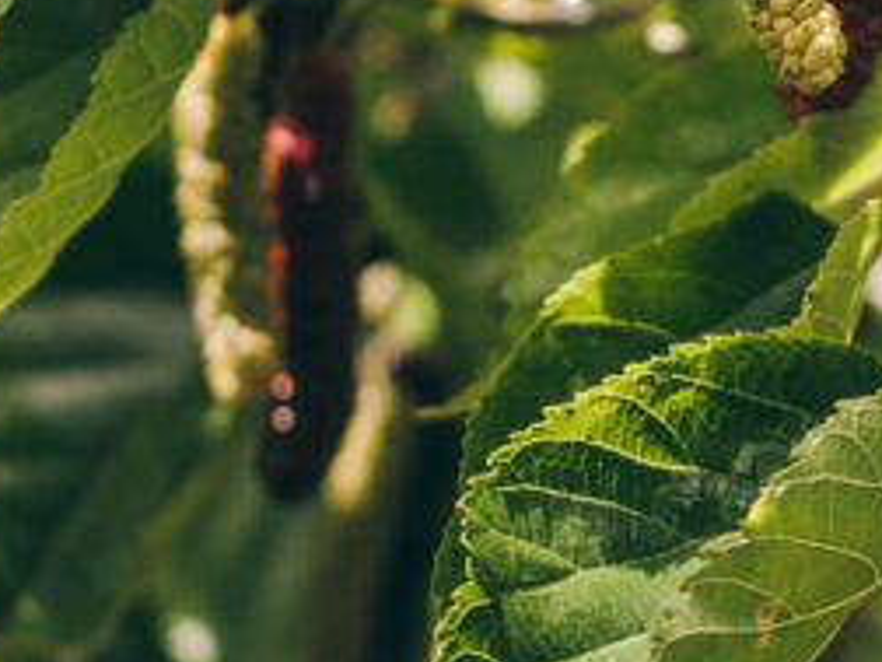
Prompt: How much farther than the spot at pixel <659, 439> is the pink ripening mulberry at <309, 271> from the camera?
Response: approximately 8.5 cm

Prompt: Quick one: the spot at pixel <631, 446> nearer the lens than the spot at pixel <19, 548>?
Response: yes

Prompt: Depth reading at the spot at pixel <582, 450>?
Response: approximately 41.8 cm

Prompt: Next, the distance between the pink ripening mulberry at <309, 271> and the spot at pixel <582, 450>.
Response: approximately 9.7 cm

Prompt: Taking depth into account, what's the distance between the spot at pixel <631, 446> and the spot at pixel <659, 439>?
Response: approximately 0.3 cm

